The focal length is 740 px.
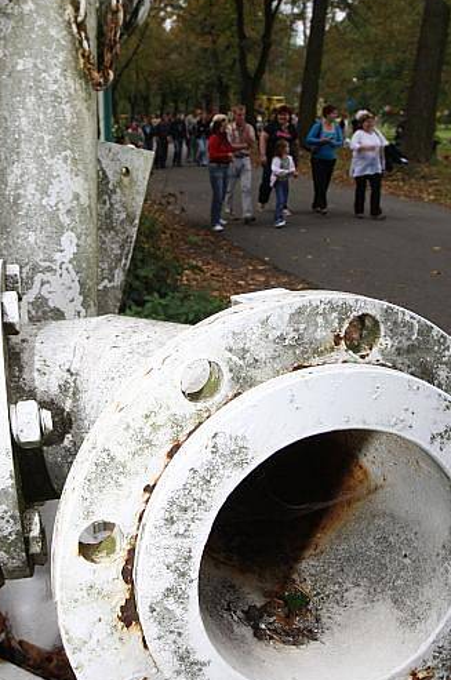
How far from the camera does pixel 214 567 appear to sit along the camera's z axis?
128cm

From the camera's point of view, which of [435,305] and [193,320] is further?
[435,305]

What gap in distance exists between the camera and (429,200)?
42.8 feet

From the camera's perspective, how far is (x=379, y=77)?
90.1ft

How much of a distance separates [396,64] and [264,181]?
55.6ft

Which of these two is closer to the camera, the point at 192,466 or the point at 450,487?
the point at 192,466

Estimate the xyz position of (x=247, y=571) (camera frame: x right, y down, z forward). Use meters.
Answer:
(0.04, 0.40, 1.31)

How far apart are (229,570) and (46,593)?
671mm

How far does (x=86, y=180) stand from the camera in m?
1.83

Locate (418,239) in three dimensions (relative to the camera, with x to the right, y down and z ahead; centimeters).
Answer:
(240, -126, 926)

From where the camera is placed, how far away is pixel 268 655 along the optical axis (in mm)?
1123

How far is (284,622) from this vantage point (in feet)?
3.98

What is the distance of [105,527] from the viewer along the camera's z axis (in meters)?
1.05

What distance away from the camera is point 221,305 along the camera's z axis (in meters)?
5.06

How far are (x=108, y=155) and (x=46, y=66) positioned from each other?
398 mm

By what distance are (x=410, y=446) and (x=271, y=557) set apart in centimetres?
37

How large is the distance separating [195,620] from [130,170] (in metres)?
1.55

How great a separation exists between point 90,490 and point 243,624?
39cm

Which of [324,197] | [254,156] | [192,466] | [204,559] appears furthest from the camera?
[254,156]

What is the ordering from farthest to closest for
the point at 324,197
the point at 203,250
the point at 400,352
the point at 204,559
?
1. the point at 324,197
2. the point at 203,250
3. the point at 204,559
4. the point at 400,352

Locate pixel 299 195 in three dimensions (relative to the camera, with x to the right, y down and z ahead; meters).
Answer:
(1.39, -2.71, 13.72)

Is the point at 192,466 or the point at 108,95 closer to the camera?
the point at 192,466

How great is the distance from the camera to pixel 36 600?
5.76 feet
